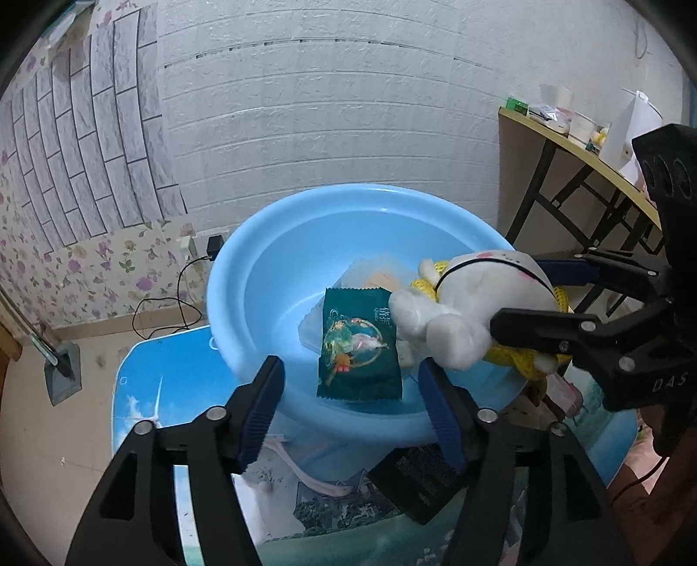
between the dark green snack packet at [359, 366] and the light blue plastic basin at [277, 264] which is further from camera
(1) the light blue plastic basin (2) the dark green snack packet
(1)

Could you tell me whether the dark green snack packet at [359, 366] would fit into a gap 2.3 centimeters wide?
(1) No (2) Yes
(1)

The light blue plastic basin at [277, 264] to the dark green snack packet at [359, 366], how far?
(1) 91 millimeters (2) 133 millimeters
(2)

